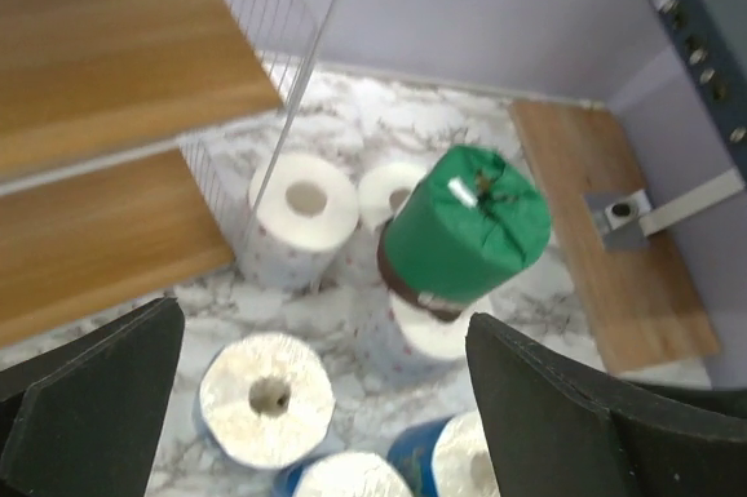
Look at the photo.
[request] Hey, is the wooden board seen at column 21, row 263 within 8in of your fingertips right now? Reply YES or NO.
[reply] NO
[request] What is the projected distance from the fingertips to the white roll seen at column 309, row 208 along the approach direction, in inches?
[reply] 10.8
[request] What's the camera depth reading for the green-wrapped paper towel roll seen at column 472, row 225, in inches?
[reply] 15.2
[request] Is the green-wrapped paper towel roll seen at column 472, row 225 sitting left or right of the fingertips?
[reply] right
